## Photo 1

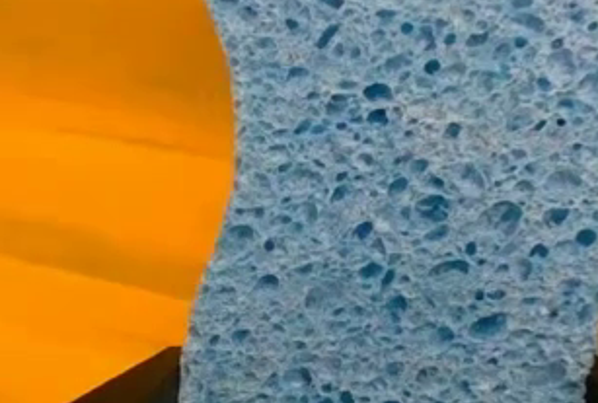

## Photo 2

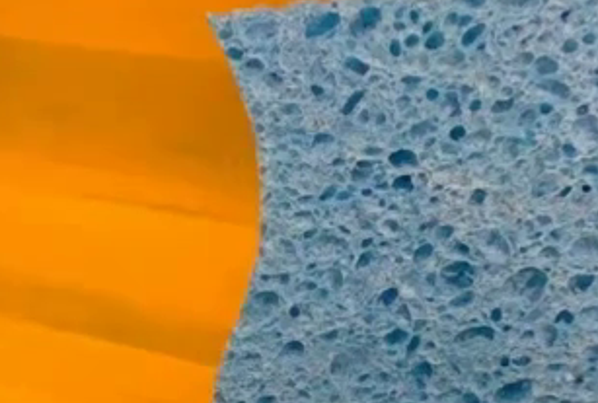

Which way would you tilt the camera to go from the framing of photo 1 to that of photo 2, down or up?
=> up
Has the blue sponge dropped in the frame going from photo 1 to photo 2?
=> yes
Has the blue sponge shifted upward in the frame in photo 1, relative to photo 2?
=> yes
